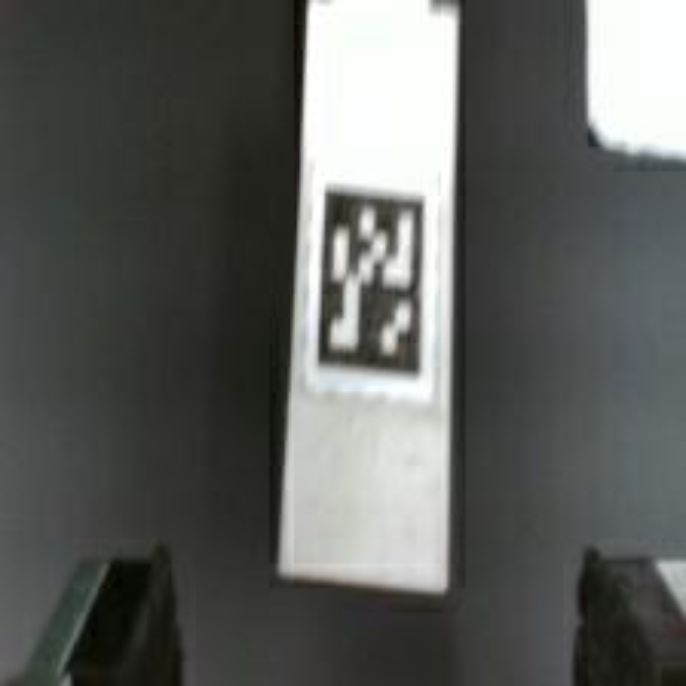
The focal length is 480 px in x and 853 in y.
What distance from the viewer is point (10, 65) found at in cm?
13.2

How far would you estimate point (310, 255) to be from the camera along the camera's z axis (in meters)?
0.096

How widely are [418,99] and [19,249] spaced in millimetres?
105

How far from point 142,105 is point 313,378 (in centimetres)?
7.4

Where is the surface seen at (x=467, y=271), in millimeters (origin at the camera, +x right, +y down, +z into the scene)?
(31, -10, 127)

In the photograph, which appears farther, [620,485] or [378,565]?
[620,485]

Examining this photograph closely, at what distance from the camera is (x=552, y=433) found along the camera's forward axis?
12.3 centimetres

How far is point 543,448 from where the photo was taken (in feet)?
0.401

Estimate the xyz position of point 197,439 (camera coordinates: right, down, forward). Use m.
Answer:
(-0.038, 0.014, 0.122)

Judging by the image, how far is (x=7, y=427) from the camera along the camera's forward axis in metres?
0.121

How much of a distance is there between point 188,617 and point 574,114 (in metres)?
0.124

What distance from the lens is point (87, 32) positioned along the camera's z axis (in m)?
0.133

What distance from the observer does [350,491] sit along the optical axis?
0.297 ft

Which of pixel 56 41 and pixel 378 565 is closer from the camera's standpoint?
pixel 378 565

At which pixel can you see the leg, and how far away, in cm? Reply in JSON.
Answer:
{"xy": [375, 307], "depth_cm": 9.5}

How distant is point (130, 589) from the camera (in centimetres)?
7.4

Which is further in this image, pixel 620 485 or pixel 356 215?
pixel 620 485

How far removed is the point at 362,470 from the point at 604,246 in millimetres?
80

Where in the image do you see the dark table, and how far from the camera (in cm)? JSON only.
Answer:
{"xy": [124, 277], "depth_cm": 12.6}
